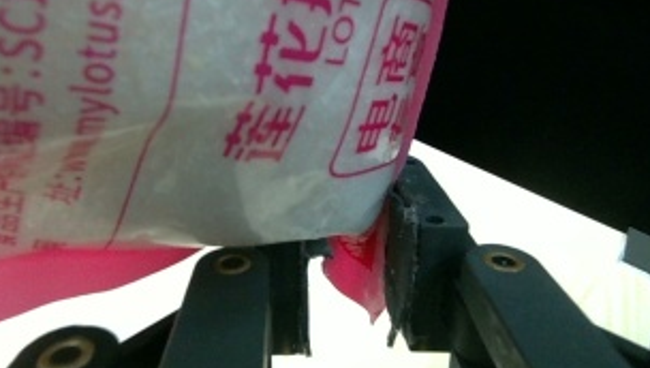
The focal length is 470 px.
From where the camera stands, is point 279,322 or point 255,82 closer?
point 255,82

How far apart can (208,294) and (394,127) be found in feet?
0.128

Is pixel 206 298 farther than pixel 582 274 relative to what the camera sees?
No

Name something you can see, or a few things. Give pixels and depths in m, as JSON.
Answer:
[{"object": "bag", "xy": [116, 60], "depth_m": 0.048}]

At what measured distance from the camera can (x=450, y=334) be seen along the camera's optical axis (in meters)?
0.082

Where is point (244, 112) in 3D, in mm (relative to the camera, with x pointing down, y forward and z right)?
(-9, 59, -10)

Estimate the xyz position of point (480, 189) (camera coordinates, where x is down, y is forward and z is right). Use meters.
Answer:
(0.003, 0.301, 0.098)

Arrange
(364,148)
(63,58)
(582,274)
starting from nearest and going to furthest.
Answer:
(63,58) → (364,148) → (582,274)

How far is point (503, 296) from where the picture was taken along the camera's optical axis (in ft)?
0.215

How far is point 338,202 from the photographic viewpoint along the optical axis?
0.077m

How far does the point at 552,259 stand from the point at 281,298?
8.41 inches

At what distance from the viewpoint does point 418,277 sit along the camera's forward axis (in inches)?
3.07

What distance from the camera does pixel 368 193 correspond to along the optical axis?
0.081 metres

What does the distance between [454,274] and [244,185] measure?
0.125 ft

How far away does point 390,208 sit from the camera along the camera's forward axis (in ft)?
0.288

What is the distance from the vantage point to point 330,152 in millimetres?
70

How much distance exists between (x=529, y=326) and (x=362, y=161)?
0.033m

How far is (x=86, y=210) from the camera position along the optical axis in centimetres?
5.9
